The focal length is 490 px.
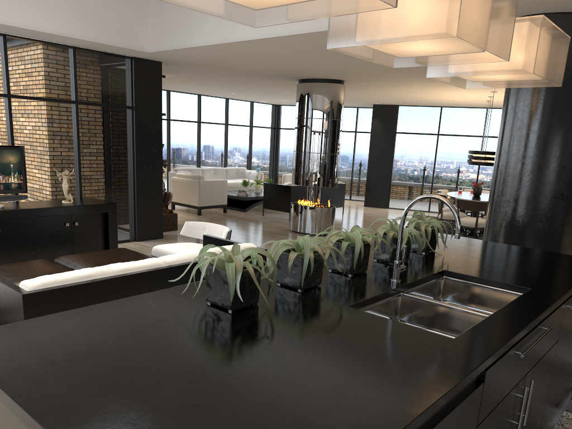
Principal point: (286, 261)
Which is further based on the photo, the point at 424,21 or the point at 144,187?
the point at 144,187

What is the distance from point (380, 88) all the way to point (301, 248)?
821 cm

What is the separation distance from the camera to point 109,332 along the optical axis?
5.01 ft

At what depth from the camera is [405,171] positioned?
1331cm

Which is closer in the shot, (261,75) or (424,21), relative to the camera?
(424,21)

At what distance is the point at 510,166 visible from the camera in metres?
4.14

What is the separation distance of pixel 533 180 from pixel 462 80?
1.52 m

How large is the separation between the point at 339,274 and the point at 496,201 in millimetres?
2557

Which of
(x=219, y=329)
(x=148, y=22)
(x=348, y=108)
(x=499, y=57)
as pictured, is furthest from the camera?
(x=348, y=108)

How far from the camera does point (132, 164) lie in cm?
752

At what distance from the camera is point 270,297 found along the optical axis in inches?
76.9

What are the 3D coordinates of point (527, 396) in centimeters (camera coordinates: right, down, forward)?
(99, 55, 203)

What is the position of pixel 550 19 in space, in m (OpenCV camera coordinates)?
(2.04, -1.87, 3.81)

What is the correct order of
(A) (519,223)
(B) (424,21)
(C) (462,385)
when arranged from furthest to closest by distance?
1. (A) (519,223)
2. (B) (424,21)
3. (C) (462,385)

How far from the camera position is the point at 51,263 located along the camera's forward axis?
14.8ft

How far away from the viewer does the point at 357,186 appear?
15.0m

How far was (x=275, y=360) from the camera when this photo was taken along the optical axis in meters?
1.40

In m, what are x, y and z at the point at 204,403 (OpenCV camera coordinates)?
(-0.19, 0.33, 1.15)

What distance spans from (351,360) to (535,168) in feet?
11.1

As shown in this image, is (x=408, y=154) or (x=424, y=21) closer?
(x=424, y=21)

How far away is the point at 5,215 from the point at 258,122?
10.3 metres

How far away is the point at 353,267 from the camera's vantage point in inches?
91.6

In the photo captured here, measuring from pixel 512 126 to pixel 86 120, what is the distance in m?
5.51
